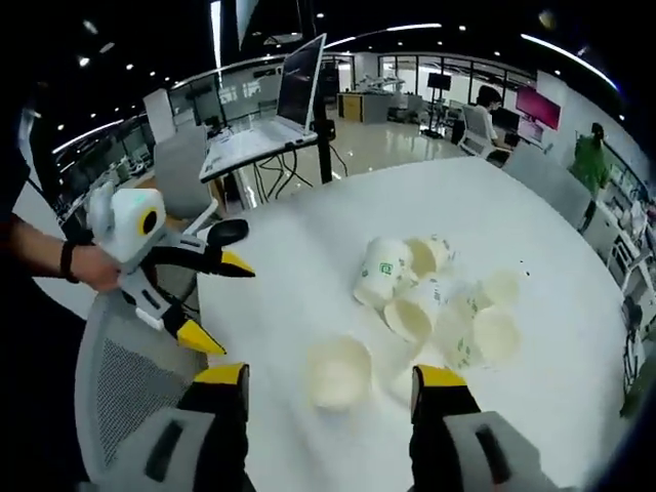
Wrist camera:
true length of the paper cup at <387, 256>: 3.8 in.
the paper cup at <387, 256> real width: 2.2 in.
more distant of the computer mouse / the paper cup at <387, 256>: The computer mouse.
